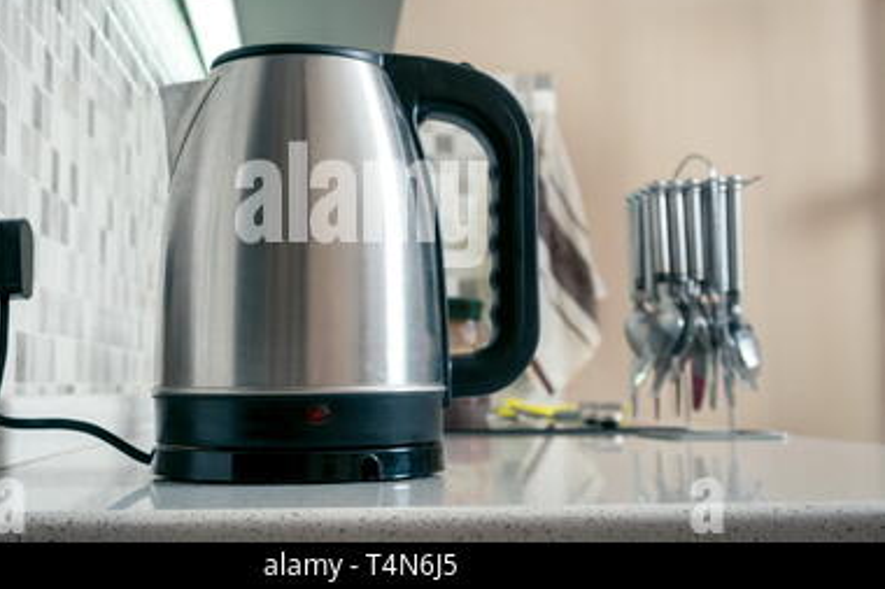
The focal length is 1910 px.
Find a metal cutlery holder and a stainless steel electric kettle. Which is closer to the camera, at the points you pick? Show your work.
Metal cutlery holder: pixel (690, 294), depth ≈ 199.0 cm
Stainless steel electric kettle: pixel (336, 292), depth ≈ 99.2 cm
Compare the depths: 99.2 < 199.0
Closer: stainless steel electric kettle
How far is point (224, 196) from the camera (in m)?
1.017
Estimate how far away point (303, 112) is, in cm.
102.5
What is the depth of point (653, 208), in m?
2.025
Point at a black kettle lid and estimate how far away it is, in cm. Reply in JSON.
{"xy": [296, 50], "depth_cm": 103.7}
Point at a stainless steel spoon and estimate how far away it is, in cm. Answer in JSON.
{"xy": [737, 289], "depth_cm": 197.3}
